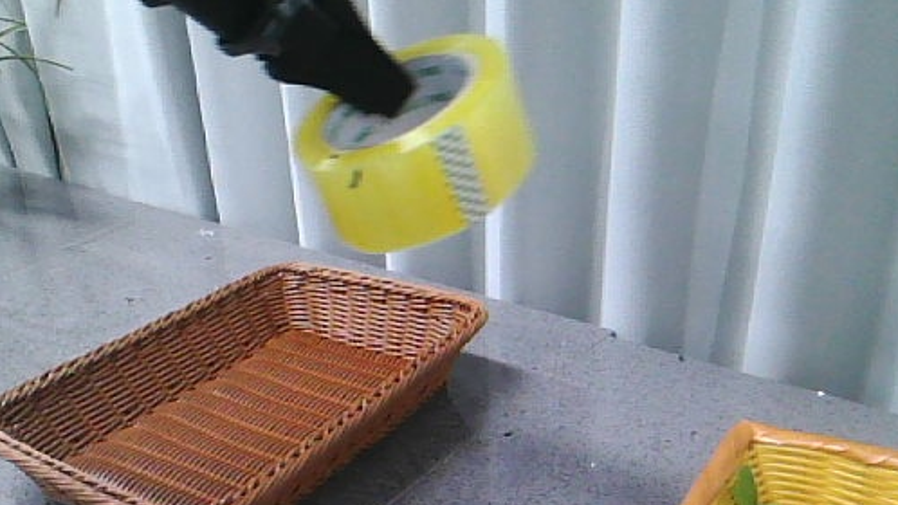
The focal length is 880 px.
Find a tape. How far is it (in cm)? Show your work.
Location: (404, 183)
Endpoints: (323, 196), (518, 94)
Apparent size = √((518 - 323)² + (196 - 94)²) = 220 px
Actual size ≈ 10.0 cm
Distance from the camera = focal length · actual size / apparent size = 880 · 10.0 / 220 = 40.0 cm
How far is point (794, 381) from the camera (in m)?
0.749
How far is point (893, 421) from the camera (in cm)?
65.4
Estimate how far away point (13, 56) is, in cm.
116.7
